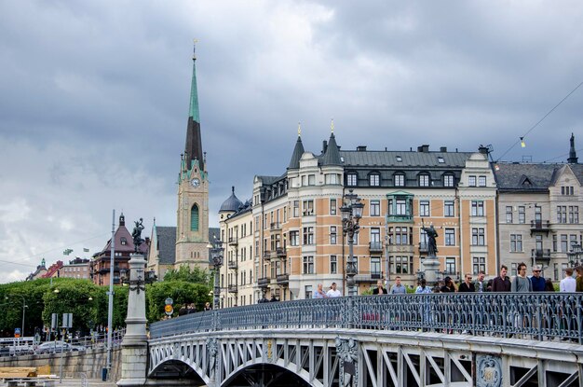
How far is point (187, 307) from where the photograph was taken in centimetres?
5975

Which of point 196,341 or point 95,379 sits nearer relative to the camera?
point 196,341

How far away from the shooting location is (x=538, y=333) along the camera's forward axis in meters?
16.1

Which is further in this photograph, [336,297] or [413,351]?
[336,297]

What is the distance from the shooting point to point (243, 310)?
126 ft

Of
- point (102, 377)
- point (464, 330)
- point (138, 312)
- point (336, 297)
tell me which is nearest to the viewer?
point (464, 330)

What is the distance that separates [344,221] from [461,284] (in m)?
8.59

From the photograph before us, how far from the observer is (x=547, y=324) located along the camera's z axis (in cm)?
1636

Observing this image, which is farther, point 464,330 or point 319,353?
point 319,353

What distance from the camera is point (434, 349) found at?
20.1m

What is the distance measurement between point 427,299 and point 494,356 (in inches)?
151

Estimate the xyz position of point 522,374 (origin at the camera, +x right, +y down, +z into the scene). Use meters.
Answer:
(3.97, 3.10, 17.34)

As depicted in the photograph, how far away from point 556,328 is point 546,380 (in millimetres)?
825

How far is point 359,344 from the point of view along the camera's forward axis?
2505 centimetres

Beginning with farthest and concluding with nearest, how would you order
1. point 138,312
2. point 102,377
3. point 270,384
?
point 102,377 > point 138,312 > point 270,384

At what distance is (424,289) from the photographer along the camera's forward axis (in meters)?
25.7

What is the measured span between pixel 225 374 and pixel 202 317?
18.7 feet

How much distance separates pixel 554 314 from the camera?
51.5 ft

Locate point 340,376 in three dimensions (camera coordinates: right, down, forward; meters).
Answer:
(1.26, 4.69, 25.95)

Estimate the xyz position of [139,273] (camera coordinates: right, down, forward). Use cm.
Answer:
(-842, 443, 5581)

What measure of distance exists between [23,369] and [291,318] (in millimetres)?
38179

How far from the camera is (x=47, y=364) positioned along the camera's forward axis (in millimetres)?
79250

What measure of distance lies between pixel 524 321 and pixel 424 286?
8971mm
